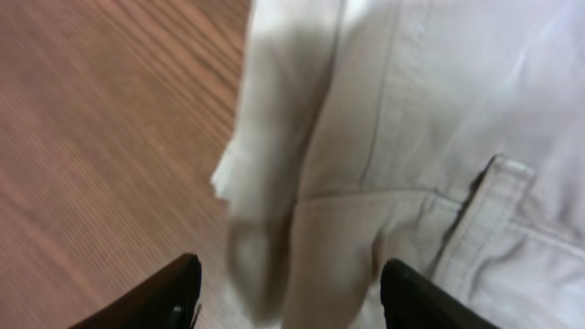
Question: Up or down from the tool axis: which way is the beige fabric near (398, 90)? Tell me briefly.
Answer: It's up in the gripper's frame.

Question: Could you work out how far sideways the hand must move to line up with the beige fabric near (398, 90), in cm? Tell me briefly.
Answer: 4.8 cm right.

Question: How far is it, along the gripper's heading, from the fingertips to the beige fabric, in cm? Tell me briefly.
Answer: It's 6.4 cm.

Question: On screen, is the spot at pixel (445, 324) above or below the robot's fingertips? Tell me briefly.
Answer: In the 2D image, the spot at pixel (445, 324) is below the robot's fingertips.

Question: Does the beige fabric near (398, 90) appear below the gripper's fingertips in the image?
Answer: No.

